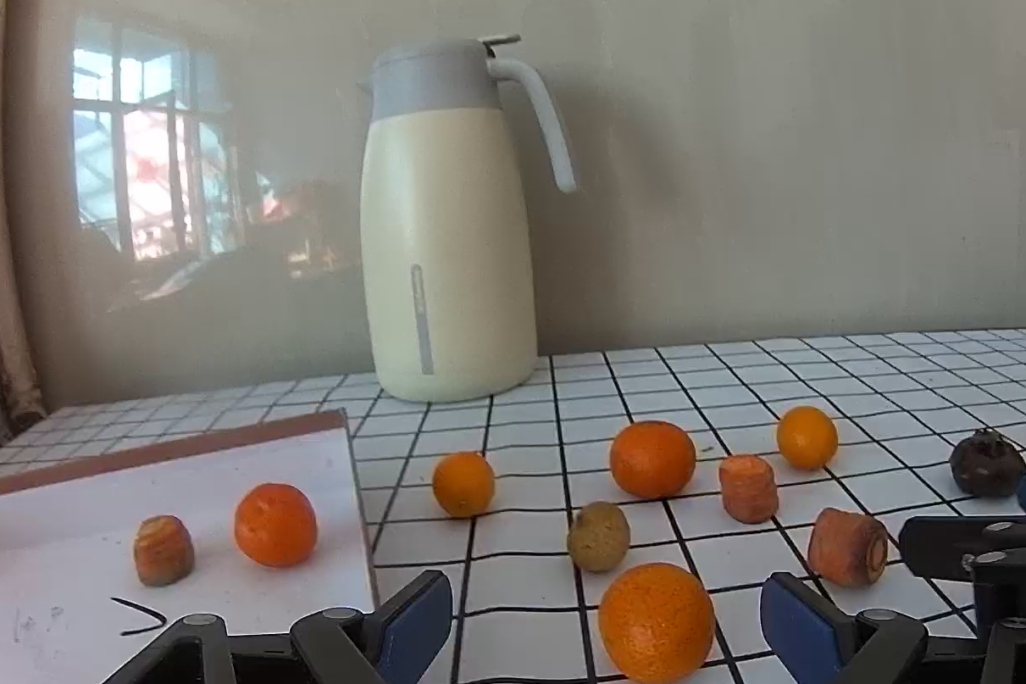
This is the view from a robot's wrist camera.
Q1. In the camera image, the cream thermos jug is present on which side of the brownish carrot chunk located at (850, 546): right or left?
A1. Left

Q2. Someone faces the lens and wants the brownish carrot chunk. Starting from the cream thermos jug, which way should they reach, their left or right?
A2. Left

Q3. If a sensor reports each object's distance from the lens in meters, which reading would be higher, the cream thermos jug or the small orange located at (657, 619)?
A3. The cream thermos jug

